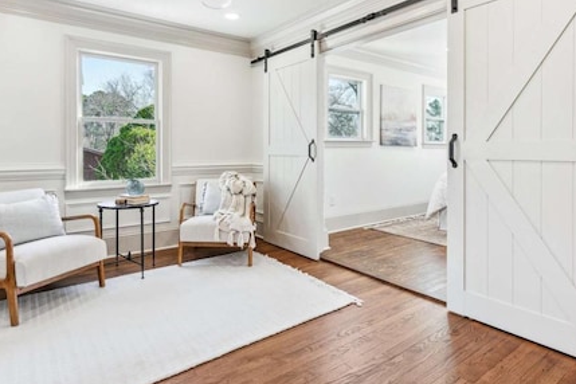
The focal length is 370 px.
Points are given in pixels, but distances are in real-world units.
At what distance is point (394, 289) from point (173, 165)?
2735mm

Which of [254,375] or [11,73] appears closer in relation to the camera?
[254,375]

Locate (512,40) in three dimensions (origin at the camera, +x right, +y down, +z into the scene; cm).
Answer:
(139, -94, 229)

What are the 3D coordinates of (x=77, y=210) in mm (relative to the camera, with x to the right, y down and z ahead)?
(-2164, 176, 3723)

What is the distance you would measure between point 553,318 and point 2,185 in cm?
438

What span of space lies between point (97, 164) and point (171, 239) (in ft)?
3.90

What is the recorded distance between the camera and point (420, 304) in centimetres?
293

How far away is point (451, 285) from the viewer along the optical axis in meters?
2.76

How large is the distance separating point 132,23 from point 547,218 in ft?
13.5

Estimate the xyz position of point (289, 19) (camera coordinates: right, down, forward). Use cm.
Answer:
(1, -192, 398)

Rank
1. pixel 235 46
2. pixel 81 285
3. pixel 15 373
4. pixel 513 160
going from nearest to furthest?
1. pixel 15 373
2. pixel 513 160
3. pixel 81 285
4. pixel 235 46

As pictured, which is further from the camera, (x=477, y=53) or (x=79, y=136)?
(x=79, y=136)

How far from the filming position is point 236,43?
15.3 feet

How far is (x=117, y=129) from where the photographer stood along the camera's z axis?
13.0 ft

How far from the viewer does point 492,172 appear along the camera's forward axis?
97.4 inches

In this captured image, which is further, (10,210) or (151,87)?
(151,87)

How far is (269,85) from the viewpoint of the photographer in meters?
4.50

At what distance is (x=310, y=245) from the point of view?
403cm

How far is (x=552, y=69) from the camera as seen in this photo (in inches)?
84.4

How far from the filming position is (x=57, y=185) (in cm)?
360

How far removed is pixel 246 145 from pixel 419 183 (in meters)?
3.15

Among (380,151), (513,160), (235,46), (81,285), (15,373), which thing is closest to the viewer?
(15,373)

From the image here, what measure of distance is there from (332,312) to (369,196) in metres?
3.11
